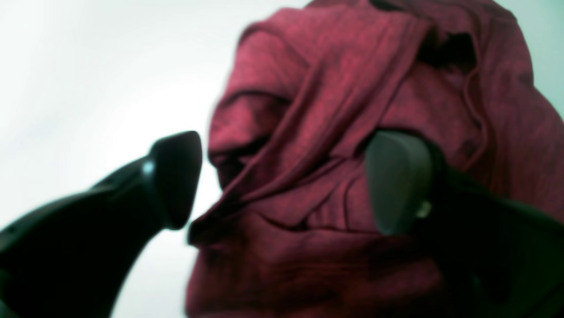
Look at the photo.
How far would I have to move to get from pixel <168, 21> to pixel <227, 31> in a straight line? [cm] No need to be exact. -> Approx. 4 centimetres
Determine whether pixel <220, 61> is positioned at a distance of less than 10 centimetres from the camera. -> No
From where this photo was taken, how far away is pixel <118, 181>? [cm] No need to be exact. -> Approx. 6 centimetres
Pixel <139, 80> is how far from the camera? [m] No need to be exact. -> Approx. 0.15 metres
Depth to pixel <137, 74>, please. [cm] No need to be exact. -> Approx. 15 centimetres
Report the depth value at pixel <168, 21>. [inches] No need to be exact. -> Approx. 6 inches
